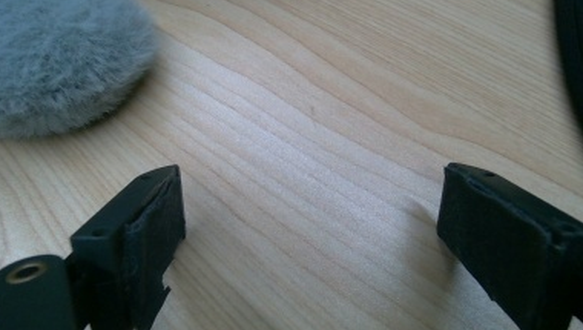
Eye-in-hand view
Input: How far from the camera would you say the surface at <171, 254> is?
Output: 8 centimeters.
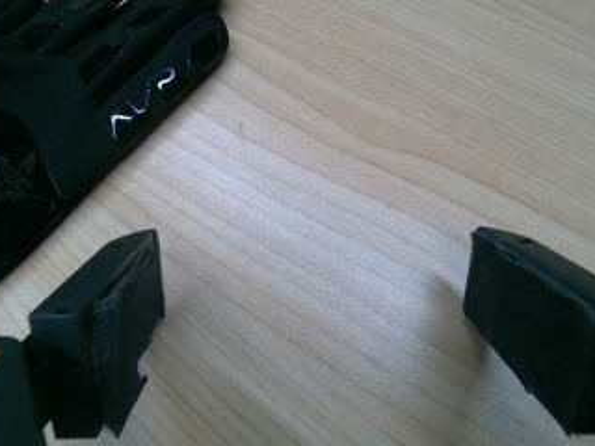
Input: How far from the camera would you say the surface at <592, 97> is?
Output: 15 centimeters.
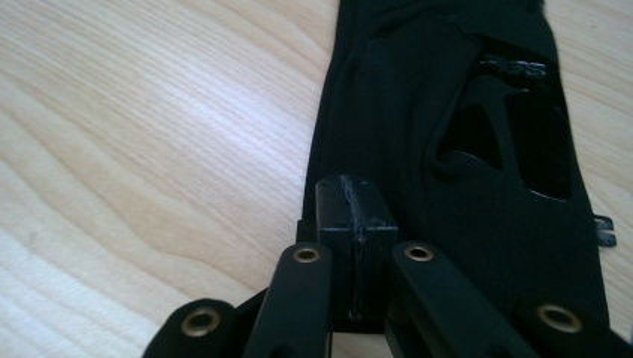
Input: How far from the camera would you say the surface at <264, 158> is?
Output: 13 centimeters.
